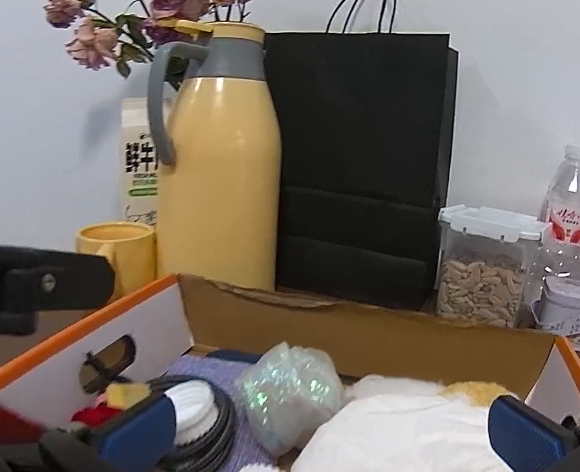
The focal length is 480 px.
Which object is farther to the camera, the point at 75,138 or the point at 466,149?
the point at 75,138

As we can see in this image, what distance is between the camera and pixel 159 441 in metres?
0.11

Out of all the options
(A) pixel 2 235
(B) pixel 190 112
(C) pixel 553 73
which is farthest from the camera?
(A) pixel 2 235

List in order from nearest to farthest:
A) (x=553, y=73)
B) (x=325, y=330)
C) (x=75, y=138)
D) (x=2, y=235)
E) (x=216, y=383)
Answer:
(x=216, y=383) < (x=325, y=330) < (x=553, y=73) < (x=75, y=138) < (x=2, y=235)

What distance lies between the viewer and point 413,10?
0.59m

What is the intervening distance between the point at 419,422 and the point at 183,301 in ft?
0.82

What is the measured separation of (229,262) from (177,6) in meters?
0.31

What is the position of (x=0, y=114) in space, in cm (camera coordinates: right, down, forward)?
(-72.9, -32.0, 102.5)

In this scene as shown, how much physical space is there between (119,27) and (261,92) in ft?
0.94

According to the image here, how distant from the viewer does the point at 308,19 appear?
66.2 centimetres

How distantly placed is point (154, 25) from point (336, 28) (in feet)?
0.85

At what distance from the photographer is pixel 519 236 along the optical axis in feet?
1.49

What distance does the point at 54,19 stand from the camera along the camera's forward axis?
2.063ft

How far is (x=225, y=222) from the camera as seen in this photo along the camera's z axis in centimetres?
49.7

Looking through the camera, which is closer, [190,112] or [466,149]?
[190,112]

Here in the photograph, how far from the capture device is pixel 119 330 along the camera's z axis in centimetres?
32.7

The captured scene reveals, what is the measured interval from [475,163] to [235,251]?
33.6 cm

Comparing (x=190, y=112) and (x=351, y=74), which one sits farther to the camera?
(x=351, y=74)

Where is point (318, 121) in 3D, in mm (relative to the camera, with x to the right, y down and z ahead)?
(33, -141, 580)

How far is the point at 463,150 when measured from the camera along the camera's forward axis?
0.60 m

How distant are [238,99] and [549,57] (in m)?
0.40

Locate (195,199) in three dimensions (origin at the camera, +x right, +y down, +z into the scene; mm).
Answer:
(-98, -38, 490)

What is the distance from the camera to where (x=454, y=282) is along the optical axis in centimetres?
51.2
